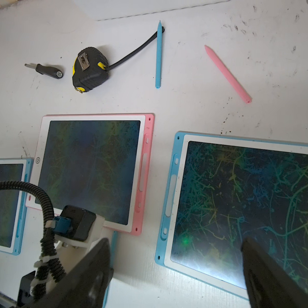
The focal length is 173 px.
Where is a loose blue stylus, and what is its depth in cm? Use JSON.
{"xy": [157, 55], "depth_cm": 30.7}
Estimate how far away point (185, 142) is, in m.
0.267
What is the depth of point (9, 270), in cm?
35.7
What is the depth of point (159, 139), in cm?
28.6
